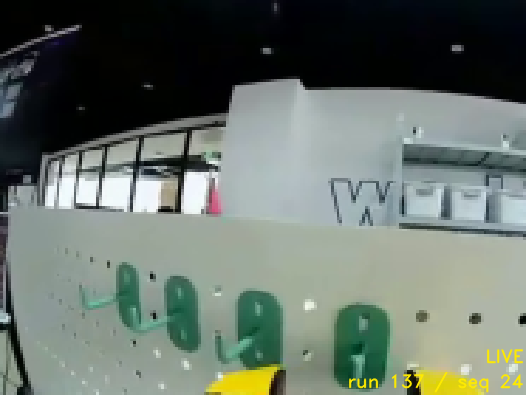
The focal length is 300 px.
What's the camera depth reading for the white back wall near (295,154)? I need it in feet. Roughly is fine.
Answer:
Approx. 9ft.
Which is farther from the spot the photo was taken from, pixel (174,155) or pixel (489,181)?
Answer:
Pixel (174,155).
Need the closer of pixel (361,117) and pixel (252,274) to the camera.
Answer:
Pixel (252,274).
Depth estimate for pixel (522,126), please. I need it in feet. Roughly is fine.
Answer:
Approx. 6ft.
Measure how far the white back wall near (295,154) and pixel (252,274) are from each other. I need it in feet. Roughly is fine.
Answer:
Approx. 9ft.
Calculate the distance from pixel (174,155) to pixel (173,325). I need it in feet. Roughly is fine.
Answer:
Approx. 14ft.
